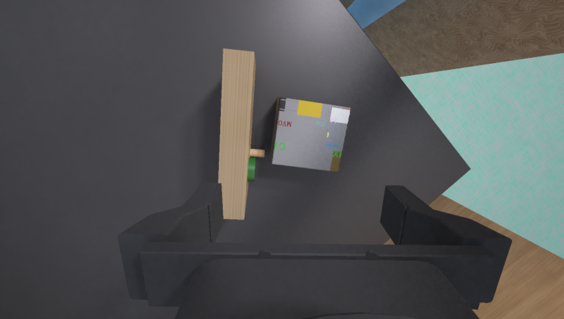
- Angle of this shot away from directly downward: 14 deg
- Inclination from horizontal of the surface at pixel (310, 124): 0 deg
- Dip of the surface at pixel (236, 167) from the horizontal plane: 0 deg
